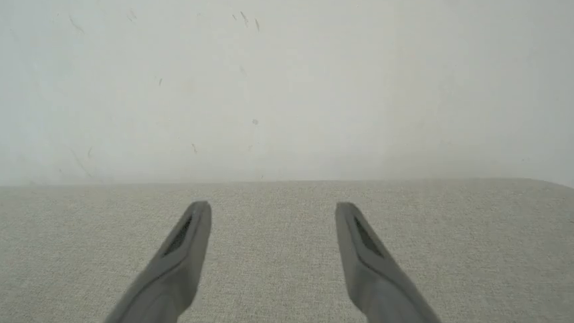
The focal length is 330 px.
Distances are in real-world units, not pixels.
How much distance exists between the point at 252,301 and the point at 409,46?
0.396m

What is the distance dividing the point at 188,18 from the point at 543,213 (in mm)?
518

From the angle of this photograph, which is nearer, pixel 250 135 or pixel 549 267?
pixel 549 267

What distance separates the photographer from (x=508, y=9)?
0.433 meters

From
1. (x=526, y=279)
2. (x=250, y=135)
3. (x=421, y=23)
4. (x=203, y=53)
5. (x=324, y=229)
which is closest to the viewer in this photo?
(x=526, y=279)

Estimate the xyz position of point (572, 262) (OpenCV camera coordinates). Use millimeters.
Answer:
(255, 90, 292)

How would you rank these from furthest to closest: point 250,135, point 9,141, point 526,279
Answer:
point 9,141 > point 250,135 > point 526,279

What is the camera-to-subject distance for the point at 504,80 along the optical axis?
478mm

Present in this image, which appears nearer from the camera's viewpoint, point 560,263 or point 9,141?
point 560,263

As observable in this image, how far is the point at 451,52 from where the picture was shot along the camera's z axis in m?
0.468

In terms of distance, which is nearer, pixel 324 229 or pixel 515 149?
pixel 324 229

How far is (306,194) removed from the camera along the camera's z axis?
1.377 ft

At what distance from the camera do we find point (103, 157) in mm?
638

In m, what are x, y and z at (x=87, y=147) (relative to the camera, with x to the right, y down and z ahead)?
(-0.392, -0.027, 0.631)

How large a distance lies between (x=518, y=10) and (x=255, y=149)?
16.78 inches

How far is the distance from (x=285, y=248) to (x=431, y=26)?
35.7cm

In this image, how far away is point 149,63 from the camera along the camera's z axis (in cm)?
52.9

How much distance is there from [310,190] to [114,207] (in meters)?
0.259

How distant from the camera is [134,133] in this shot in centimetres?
60.1

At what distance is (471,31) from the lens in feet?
1.483

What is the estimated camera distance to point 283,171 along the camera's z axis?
59.9cm

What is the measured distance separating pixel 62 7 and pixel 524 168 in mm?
779

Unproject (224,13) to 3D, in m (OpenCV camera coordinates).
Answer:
(-0.091, -0.213, 0.476)
